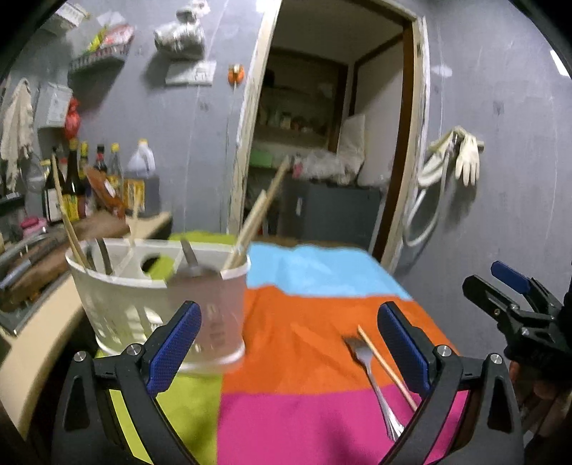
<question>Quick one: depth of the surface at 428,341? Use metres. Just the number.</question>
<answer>0.069</answer>
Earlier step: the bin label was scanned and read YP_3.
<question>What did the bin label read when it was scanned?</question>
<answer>YP_3</answer>
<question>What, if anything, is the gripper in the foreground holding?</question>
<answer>Nothing</answer>
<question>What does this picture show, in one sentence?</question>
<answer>A kitchen-like work area seen past black gripper fingers, with a white perforated basket of utensils and a few loose items on a brightly coloured striped surface, and a doorway behind.</answer>
